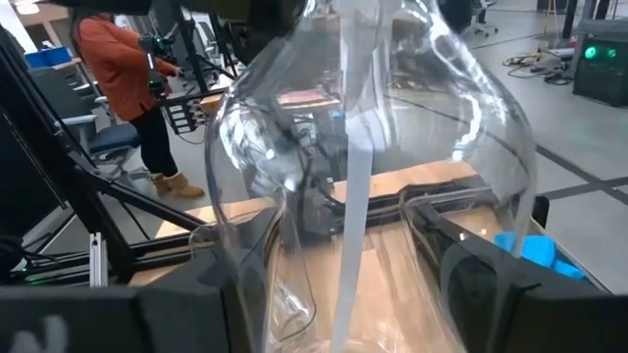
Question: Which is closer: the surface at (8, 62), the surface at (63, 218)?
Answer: the surface at (8, 62)

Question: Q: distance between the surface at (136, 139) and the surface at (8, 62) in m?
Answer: 2.80 m

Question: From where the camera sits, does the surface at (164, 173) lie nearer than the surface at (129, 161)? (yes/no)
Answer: yes

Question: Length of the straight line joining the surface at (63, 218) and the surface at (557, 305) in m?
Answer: 4.08 m

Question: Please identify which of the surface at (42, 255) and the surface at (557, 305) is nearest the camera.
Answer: the surface at (557, 305)

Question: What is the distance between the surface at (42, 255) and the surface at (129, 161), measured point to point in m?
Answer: 2.91 m

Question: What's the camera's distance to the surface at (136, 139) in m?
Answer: 2.96 m

